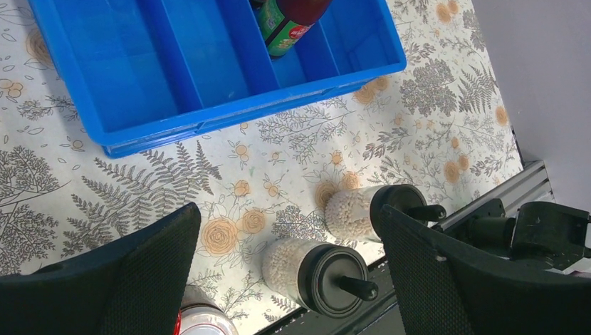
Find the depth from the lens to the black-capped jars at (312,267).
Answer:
around 10.1 inches
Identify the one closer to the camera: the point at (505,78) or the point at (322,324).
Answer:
the point at (322,324)
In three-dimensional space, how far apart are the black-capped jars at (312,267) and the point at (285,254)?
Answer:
around 2.2 inches
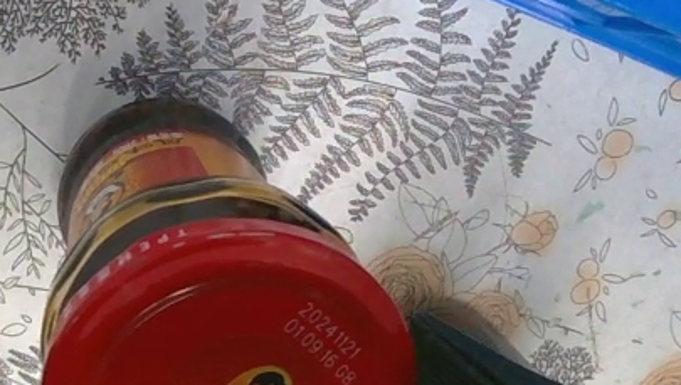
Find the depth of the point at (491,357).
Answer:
around 4.8 inches
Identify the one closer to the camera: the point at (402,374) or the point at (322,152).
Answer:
the point at (402,374)
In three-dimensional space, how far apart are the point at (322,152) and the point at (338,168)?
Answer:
around 0.4 inches
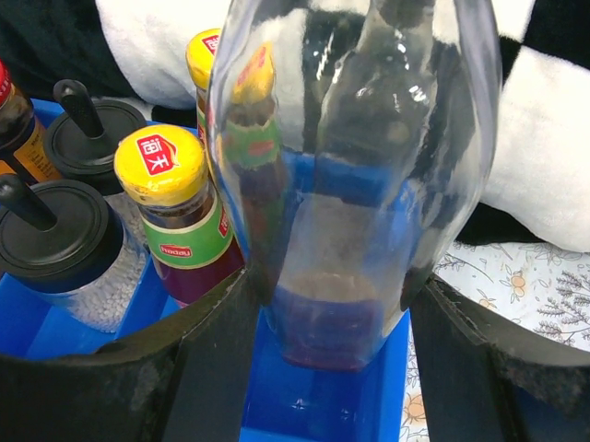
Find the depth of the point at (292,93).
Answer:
around 2.6 inches
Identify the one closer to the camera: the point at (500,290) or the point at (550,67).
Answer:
the point at (550,67)
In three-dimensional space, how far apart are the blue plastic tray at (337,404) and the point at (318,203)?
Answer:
around 9.9 inches
